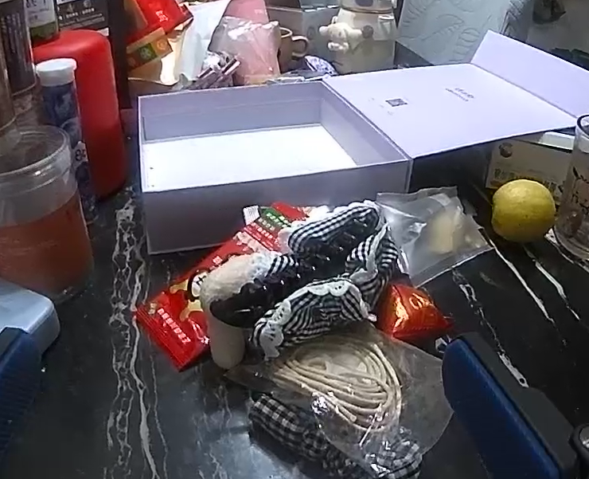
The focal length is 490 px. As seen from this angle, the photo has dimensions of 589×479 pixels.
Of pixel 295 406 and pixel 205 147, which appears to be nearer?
pixel 295 406

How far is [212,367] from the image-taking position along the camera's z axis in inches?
11.51

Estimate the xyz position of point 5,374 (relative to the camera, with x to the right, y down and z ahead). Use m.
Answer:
(-0.060, 0.030, 0.088)

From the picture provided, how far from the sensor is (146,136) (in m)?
0.54

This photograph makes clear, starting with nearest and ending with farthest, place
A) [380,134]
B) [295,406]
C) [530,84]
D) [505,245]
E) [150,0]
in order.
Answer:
[295,406] → [505,245] → [380,134] → [530,84] → [150,0]

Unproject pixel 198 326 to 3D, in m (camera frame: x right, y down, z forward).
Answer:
(-0.060, 0.056, 0.302)

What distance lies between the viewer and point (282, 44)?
70.7 cm

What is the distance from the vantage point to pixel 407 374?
0.25m

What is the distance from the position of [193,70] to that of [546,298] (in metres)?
0.47

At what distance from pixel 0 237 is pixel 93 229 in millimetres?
123

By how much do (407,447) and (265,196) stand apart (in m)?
0.22

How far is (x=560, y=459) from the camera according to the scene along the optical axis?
0.07 meters

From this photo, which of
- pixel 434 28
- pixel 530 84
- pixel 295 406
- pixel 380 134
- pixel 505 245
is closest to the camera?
pixel 295 406

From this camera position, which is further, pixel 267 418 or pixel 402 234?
pixel 402 234

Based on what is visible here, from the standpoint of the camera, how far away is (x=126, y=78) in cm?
52.9

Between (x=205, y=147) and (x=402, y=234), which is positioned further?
(x=205, y=147)

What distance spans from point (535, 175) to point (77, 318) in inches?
17.25

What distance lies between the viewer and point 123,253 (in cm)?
37.9

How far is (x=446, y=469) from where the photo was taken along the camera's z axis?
0.784 ft

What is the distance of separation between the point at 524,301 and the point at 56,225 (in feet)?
1.13

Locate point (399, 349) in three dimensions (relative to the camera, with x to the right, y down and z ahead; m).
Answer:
(0.059, 0.061, 0.264)

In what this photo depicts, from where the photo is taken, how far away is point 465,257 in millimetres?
378

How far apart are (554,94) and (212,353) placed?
1.522 ft
